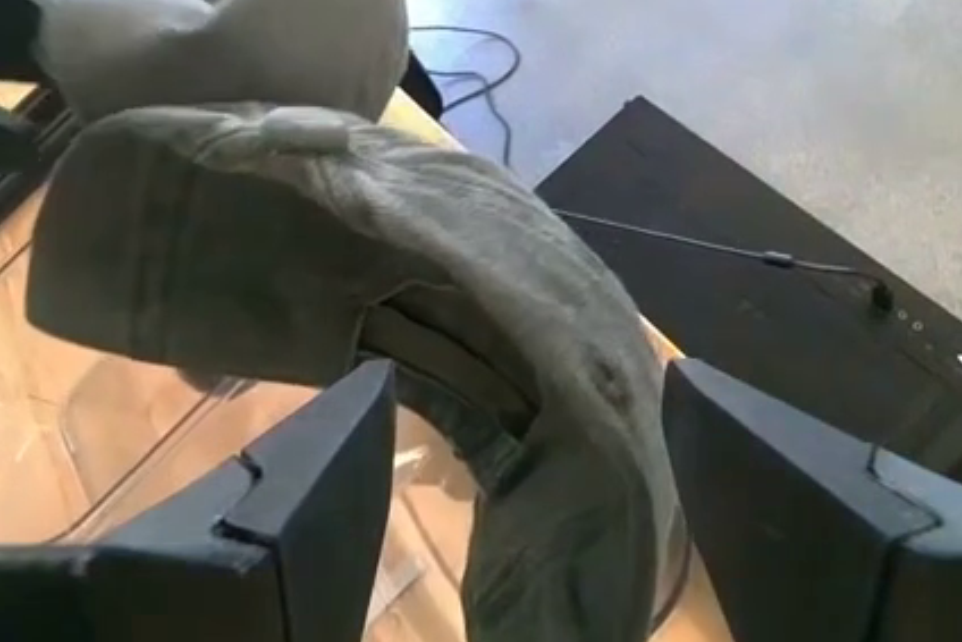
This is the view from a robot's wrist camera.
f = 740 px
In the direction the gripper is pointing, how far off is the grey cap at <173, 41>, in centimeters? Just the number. 8.1
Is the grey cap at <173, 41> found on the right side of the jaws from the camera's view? no
